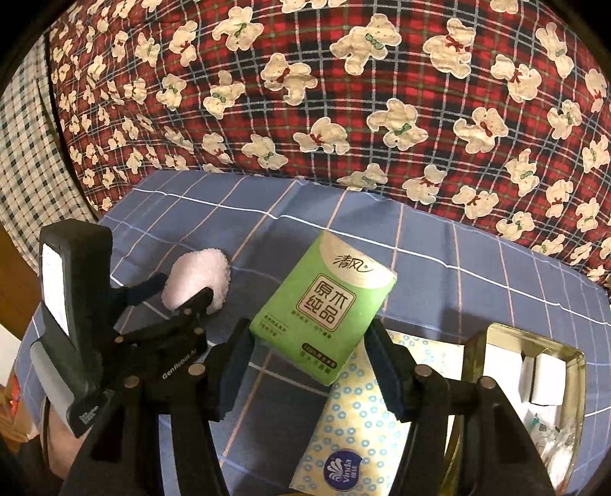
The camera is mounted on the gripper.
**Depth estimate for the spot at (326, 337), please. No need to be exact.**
The spot at (326, 337) sits about 0.10 meters away.

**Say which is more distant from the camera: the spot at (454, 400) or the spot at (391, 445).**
The spot at (391, 445) is the farther one.

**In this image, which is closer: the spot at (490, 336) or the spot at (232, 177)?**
Looks like the spot at (490, 336).

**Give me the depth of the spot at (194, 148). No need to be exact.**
Depth: 0.37 meters.

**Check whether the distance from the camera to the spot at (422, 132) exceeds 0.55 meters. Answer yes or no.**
no

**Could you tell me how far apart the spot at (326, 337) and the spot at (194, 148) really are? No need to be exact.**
Just about 0.43 meters.

